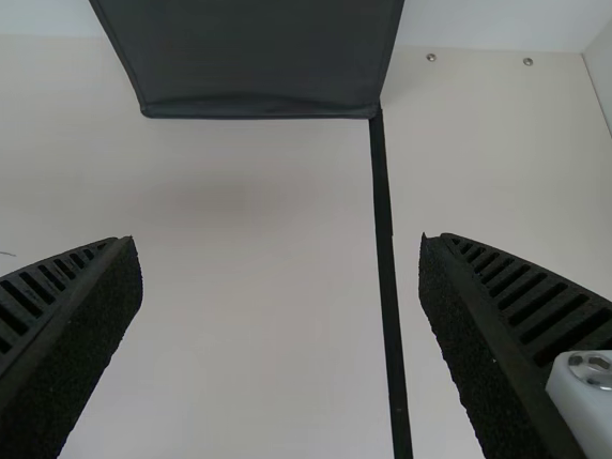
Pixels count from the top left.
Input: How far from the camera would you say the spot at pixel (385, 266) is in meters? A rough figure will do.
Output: About 0.45 metres.
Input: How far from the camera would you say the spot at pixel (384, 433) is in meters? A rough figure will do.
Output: About 0.39 metres.
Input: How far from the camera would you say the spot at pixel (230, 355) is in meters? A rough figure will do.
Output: About 0.41 metres.
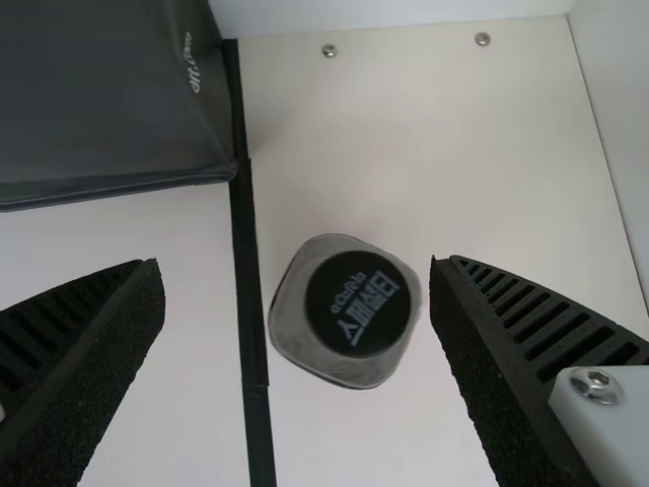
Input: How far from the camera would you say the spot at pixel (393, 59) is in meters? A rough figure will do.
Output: About 0.35 metres.
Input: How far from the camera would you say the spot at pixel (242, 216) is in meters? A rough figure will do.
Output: About 0.31 metres.
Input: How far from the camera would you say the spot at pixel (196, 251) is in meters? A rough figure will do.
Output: About 0.31 metres.
